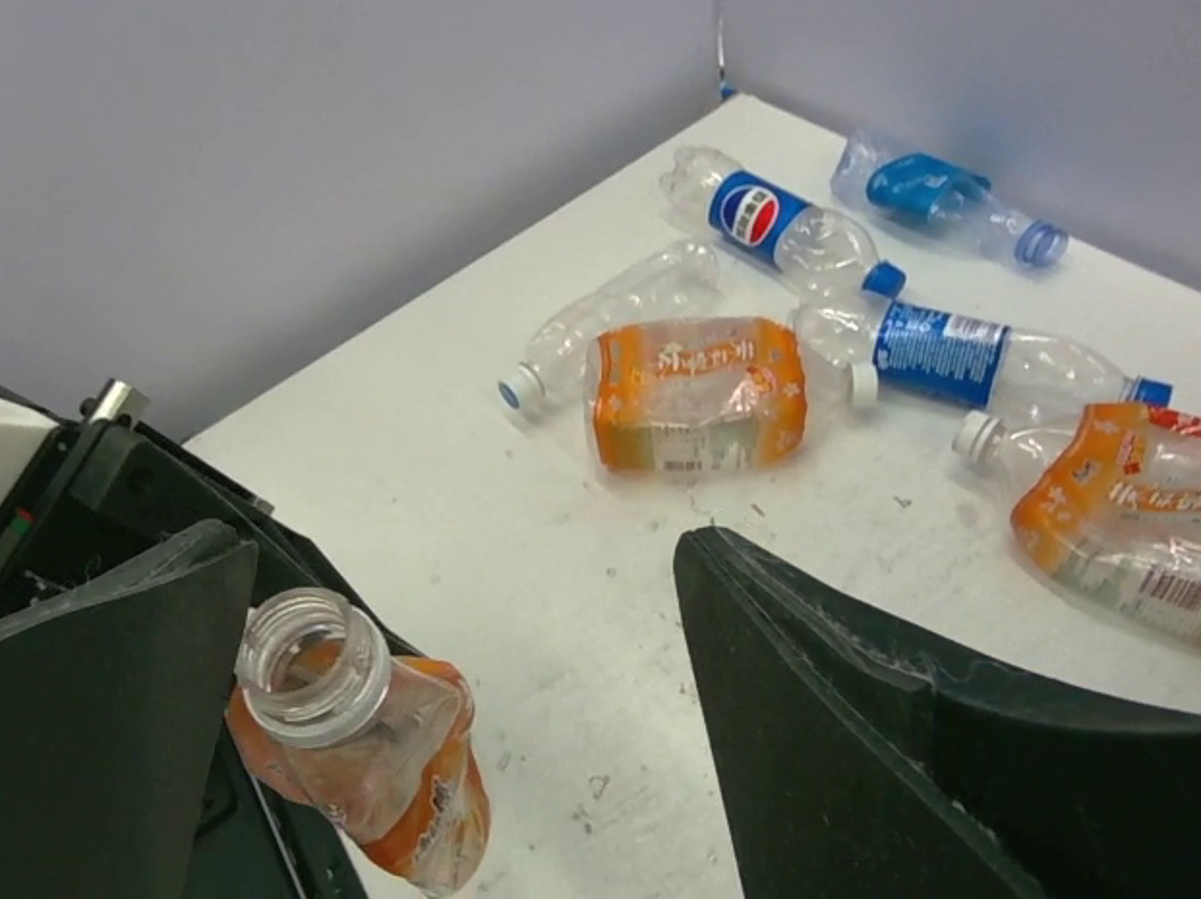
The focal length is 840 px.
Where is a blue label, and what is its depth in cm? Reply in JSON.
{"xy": [937, 347], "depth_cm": 55.7}
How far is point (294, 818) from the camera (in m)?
0.528
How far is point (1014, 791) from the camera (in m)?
0.057
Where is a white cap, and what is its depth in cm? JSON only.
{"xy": [981, 426], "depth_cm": 51.7}
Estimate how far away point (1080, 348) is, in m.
0.518
